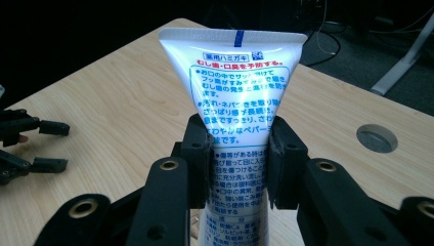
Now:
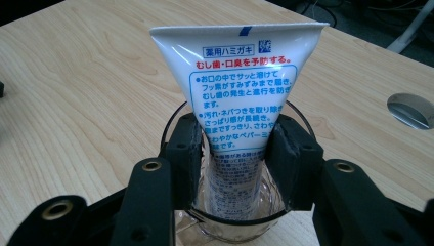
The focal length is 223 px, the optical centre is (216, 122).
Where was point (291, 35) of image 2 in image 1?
moved
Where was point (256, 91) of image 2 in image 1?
moved
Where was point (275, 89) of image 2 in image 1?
moved
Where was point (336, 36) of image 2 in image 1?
[318, 77]
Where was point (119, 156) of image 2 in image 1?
hidden
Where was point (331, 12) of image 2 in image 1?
[335, 38]
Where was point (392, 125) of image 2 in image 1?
[359, 150]
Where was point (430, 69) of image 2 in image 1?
[393, 103]
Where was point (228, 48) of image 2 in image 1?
moved
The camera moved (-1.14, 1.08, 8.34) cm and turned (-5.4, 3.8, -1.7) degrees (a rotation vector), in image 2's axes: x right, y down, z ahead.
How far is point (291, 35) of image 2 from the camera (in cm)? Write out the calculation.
Match in image 1: it moved, so can't triangulate
Depth by eye ≈ 6.4 cm
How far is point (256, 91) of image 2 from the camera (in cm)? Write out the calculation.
Match in image 1: it moved, so can't triangulate
Depth by eye ≈ 7.1 cm
